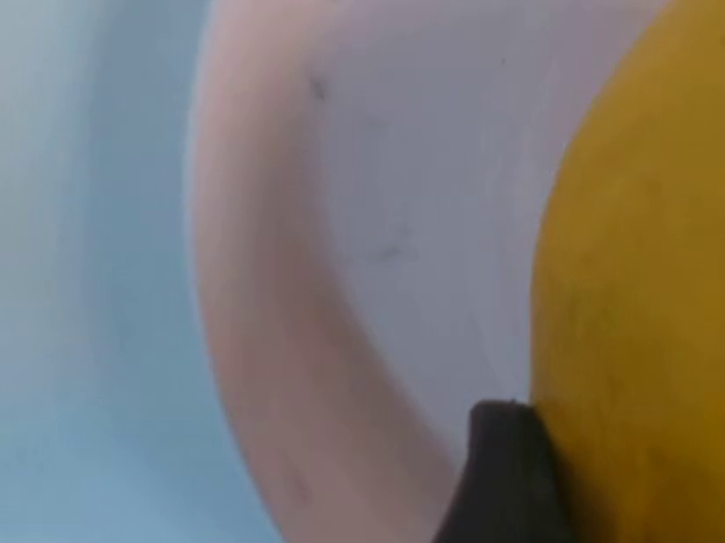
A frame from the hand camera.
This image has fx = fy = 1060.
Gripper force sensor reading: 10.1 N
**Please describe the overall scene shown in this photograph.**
The photograph is a blurred close-up in which a smooth, rounded, dark yellow object fills the right side. Behind it is a pale plate-like object with a pinkish curved rim and a few dark marks, set against a light blue background. A dark shape, possibly the tip of a gripper, is visible at the bottom edge.

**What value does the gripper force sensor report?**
The gripper force sensor reports 10.1 N.

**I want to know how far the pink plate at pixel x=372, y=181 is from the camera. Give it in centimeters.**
The depth at the pink plate at pixel x=372, y=181 is 15.8 cm.

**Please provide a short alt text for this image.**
A blurry close-up of a rounded yellow object beside a dark tip, over a pale pinkish plate on a light blue surface.

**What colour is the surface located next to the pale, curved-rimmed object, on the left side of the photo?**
Light blue.

